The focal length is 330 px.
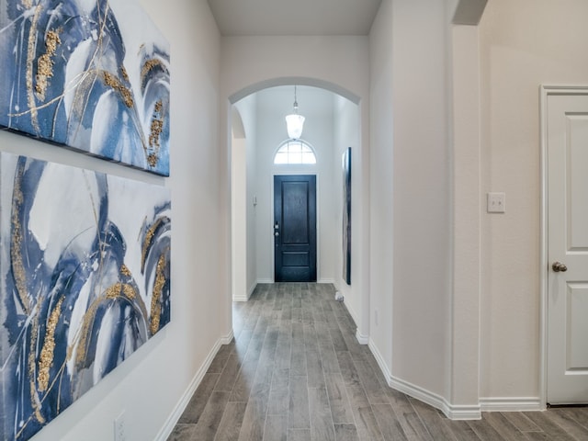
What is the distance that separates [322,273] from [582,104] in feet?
15.2

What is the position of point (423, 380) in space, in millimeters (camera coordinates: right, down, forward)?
(873, 1084, 2223)

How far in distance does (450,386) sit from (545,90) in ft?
6.44

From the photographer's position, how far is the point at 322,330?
142 inches

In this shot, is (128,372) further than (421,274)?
No

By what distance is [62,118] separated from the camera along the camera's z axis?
980mm

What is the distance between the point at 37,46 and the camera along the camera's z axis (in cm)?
88

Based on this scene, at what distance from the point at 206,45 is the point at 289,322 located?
2.95 m

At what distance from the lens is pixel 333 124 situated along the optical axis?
19.6ft

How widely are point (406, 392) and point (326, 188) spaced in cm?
423

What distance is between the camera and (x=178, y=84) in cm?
204

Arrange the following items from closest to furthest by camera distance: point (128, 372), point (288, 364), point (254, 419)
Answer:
point (128, 372) → point (254, 419) → point (288, 364)

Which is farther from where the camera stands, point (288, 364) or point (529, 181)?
point (288, 364)

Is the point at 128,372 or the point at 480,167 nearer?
the point at 128,372

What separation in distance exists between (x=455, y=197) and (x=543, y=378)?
1.30 meters

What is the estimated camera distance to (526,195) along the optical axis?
2.10 meters

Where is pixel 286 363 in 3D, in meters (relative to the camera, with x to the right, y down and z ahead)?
(-0.07, 1.21, 2.78)

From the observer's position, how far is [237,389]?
2.37 meters

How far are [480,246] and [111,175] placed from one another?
6.87 feet

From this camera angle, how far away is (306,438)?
1.84 metres

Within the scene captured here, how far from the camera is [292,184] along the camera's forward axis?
6129mm

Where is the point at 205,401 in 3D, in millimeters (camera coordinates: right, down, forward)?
(-591, 1211, 2193)

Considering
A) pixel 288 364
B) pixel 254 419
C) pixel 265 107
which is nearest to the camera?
pixel 254 419
